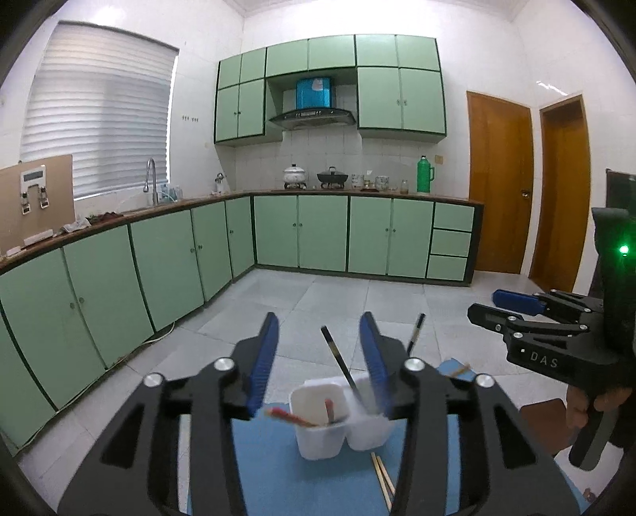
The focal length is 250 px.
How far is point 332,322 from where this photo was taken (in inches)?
60.01

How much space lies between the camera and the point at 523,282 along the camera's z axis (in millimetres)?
1992

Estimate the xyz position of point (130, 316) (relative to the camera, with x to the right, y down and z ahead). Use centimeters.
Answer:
(-104.2, 31.2, 102.0)

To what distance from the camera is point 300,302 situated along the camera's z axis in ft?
5.885

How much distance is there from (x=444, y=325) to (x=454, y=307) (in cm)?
29.5

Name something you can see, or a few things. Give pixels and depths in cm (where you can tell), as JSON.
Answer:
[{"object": "red chopstick", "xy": [290, 418], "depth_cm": 19.0}, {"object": "white two-compartment holder", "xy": [318, 437], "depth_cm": 23.0}, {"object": "blue mat", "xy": [270, 468]}]

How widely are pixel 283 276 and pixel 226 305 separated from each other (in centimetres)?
69.7

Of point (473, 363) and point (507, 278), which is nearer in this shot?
point (473, 363)

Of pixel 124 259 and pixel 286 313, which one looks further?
pixel 286 313

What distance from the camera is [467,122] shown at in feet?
6.374

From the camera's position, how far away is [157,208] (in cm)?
120.0

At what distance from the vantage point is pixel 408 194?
6.174 feet

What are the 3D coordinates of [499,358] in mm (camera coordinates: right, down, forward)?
(1036, 567, 1043)

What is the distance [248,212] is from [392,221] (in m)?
1.309

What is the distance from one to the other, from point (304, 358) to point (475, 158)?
2499mm

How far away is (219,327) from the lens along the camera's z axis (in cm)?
142.9

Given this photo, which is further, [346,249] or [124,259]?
[346,249]

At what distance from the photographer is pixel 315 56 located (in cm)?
171.8
